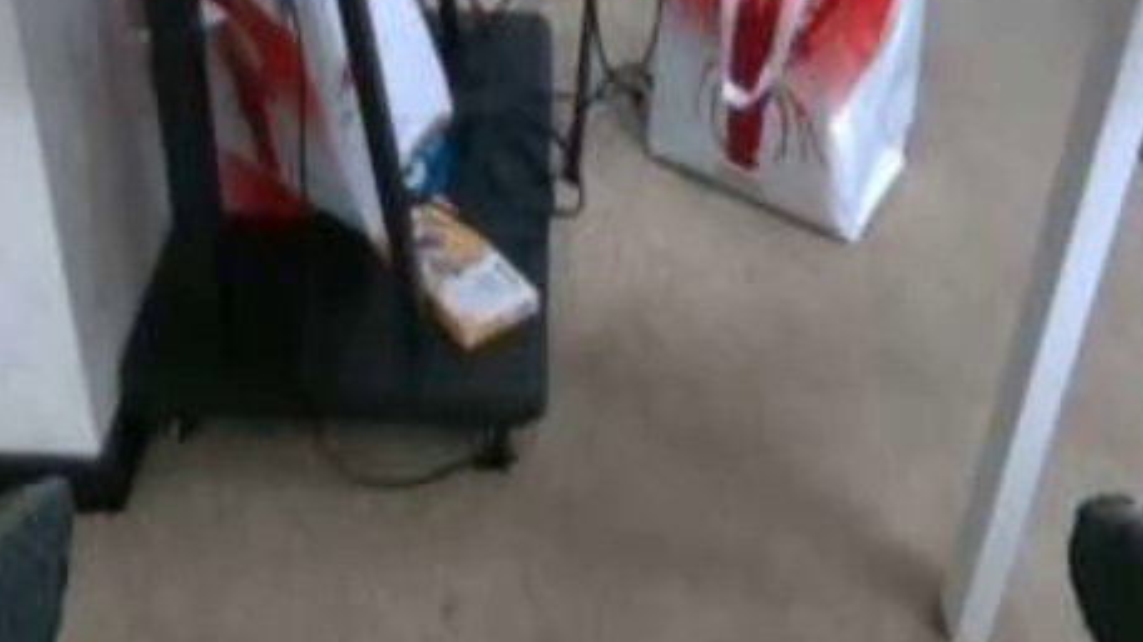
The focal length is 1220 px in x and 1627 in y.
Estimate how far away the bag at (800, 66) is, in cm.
151.2
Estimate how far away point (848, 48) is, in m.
1.375
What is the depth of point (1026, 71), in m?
1.781
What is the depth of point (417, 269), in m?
1.190
